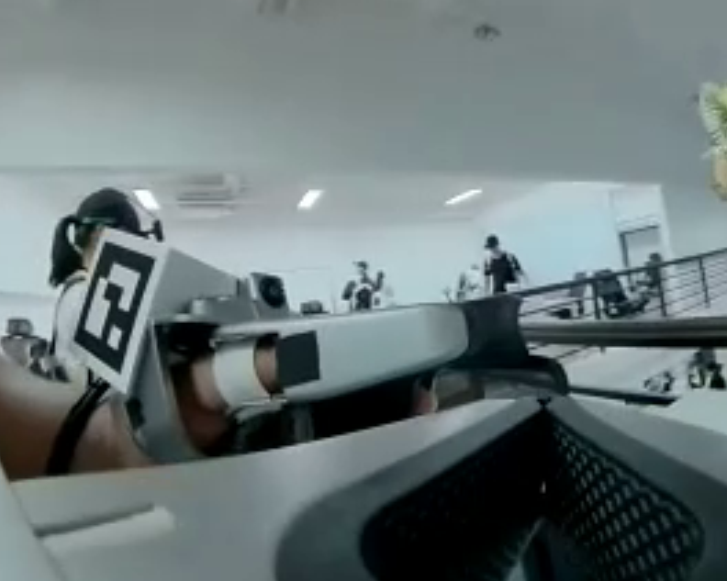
Tell me by how much pixel (334, 59) is farther from the camera than pixel (706, 326). (in cm) Leave out the unit. 238
Let me know the depth of pixel (251, 31). (in cm) Leave out the unit. 304
Range to pixel (362, 331) in cm? Leave out the unit. 17
Can you tell if pixel (447, 50) is more than 700 cm away from the camera? (Y/N) N
How far does pixel (334, 59) sit from pixel (706, 326) in cm? Leave out the unit. 327
Depth to pixel (196, 15), please. (in cm) Leave out the unit. 295
quick q: pixel (213, 114) under 400 cm from the cam? (Y/N) Y
